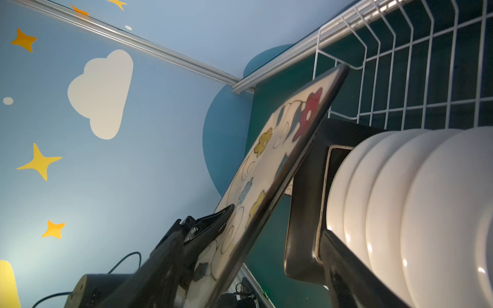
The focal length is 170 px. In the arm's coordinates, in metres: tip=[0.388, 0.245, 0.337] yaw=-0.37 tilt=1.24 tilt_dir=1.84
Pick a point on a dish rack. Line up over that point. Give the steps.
Dish rack: at (420, 44)
Going straight down, the gripper lands at: (381, 235)
Gap right in the picture ~ 0.060 m
Gap up in the picture ~ 0.273 m
Picture right, in the arm's axes = (cos(yaw), sin(yaw)) = (cos(-0.37), sin(-0.37)) = (0.932, -0.362)
Picture up, in the arm's axes = (-sin(yaw), cos(yaw)) = (0.362, 0.932)
Move = gap right * picture right + gap up * picture up = 0.060 * (0.932, -0.362) + 0.273 * (0.362, 0.932) = (0.155, 0.233) m
Goal = tip + move = (0.388, 0.245) + (0.155, 0.233) = (0.543, 0.478) m
Length of the move = sqrt(0.155**2 + 0.233**2) = 0.280 m
Lined up before the move (within 0.02 m)? 0.280 >= 0.02, so no
